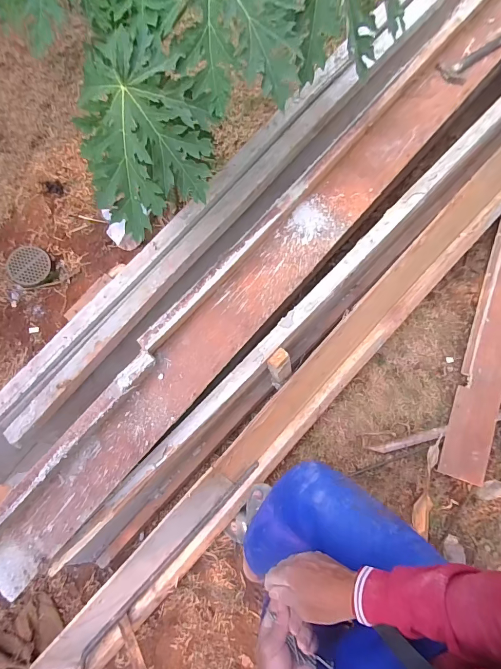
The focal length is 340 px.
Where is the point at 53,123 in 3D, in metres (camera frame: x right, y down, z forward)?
(-0.898, -0.932, 1.596)

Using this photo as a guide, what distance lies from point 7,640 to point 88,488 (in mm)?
674

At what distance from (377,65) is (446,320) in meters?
0.962

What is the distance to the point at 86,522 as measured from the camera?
84.0cm

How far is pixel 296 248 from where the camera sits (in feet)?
3.456

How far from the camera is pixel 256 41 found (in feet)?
2.128

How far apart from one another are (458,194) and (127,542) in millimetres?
1655

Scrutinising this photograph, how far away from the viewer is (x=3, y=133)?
1533 millimetres

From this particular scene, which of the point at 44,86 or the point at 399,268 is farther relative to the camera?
the point at 44,86

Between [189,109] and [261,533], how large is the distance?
0.917 m

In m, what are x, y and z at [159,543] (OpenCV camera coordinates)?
(-0.284, 0.648, 0.971)

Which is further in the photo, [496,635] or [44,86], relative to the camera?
[44,86]

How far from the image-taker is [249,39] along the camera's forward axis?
2.116 feet

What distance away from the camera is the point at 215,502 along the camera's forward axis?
1.066 meters

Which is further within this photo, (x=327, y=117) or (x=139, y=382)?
(x=327, y=117)

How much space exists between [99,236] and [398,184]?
1.288 m

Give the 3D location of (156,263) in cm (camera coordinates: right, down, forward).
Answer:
(-29.3, -20.6, 105.5)

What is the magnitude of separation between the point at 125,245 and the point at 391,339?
1.193 metres

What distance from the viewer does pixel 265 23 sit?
65.9cm

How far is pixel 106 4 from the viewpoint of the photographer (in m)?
0.674

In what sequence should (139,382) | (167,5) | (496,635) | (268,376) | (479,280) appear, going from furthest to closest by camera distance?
1. (479,280)
2. (268,376)
3. (139,382)
4. (167,5)
5. (496,635)

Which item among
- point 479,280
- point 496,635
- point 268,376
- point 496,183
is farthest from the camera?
point 479,280

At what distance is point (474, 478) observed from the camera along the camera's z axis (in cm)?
127.9
